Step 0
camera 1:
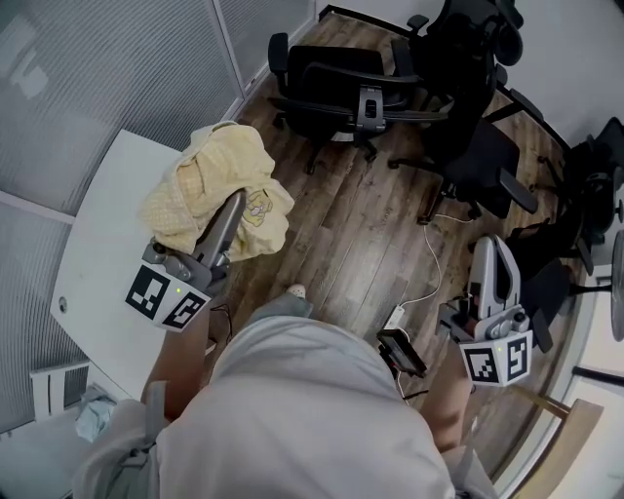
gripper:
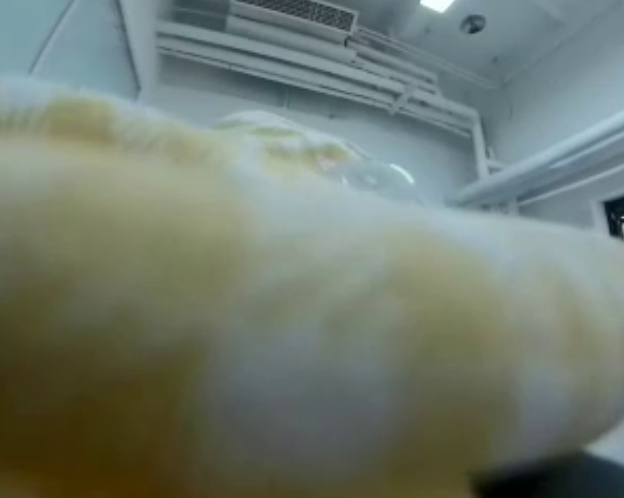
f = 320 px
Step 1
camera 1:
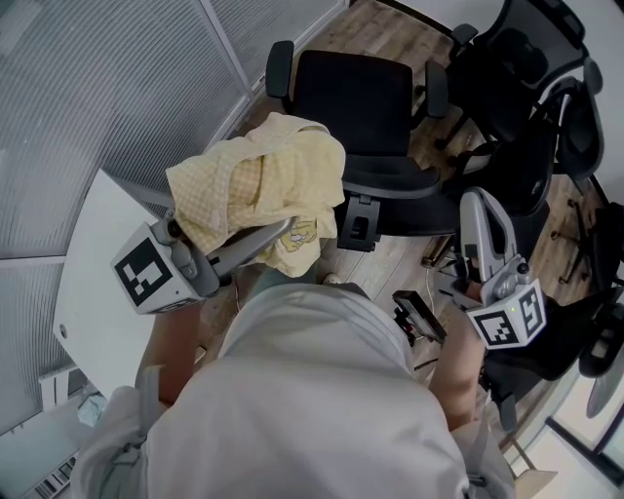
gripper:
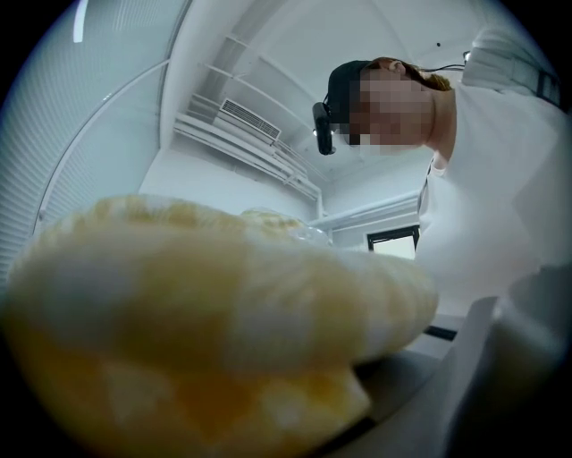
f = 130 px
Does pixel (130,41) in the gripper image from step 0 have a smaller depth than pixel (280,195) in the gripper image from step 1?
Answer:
Yes
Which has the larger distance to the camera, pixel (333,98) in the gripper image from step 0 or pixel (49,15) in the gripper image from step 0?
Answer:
Pixel (333,98) in the gripper image from step 0
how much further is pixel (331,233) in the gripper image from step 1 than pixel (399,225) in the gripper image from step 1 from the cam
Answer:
0.76 meters
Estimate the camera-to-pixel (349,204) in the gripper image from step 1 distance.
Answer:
2.57 meters
